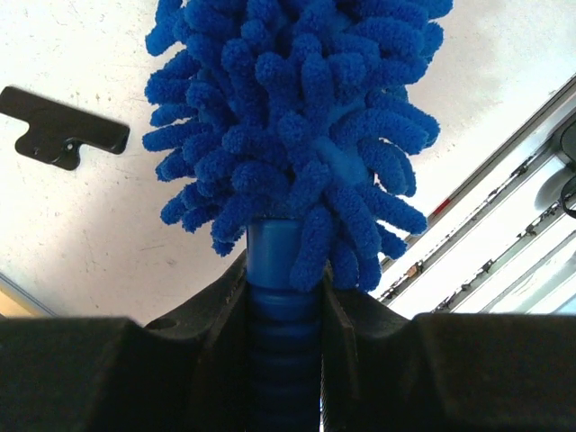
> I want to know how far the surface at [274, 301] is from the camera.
about 10 cm
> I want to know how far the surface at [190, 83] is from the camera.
about 11 cm
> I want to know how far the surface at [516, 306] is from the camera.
about 22 cm
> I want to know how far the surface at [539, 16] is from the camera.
about 20 cm
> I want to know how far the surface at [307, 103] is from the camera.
about 10 cm
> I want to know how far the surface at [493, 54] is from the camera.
about 20 cm
